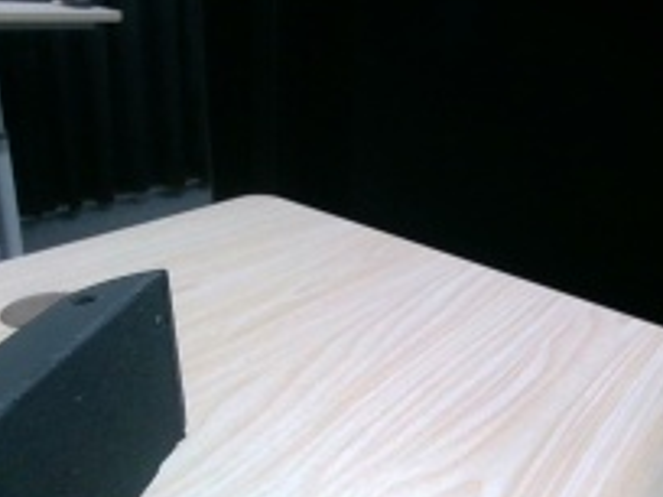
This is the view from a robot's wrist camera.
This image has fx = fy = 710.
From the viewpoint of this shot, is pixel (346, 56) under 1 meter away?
Nope
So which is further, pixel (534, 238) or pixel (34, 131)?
That would be pixel (34, 131).
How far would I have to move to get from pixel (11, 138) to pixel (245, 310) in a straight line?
Around 2.2 meters, point to point.
